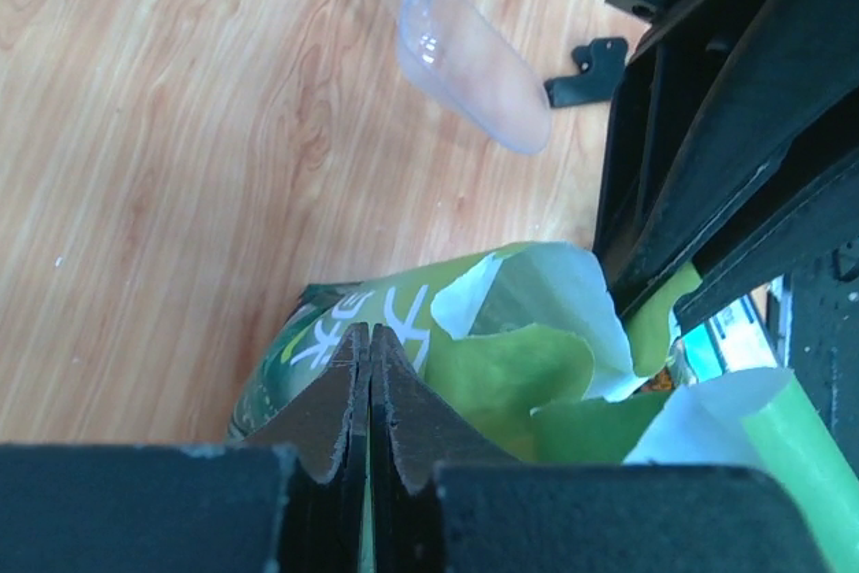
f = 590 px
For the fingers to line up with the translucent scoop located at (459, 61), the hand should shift 5.5 centimetres to the right.
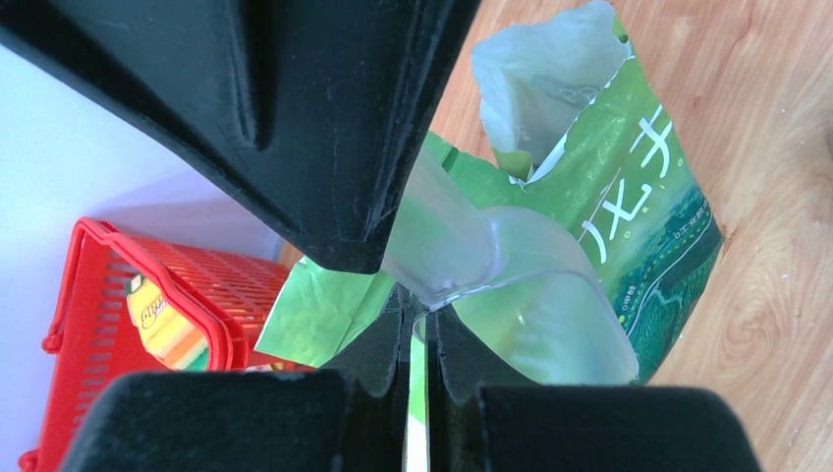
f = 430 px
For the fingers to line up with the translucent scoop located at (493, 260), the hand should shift 2.3 centimetres to the right.
